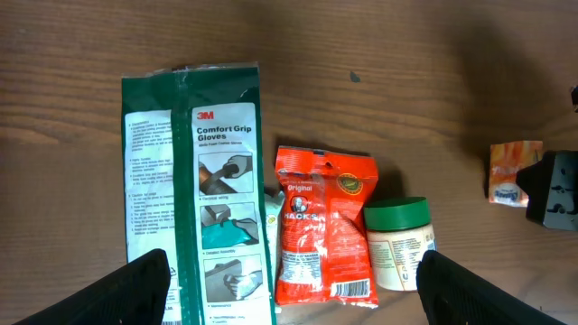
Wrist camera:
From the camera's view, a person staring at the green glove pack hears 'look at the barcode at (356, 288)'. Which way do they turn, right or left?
right
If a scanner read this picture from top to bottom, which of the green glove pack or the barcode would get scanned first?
the green glove pack
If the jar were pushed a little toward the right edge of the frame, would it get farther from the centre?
yes
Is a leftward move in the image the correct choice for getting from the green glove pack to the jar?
no
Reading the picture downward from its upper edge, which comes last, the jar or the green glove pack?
the jar
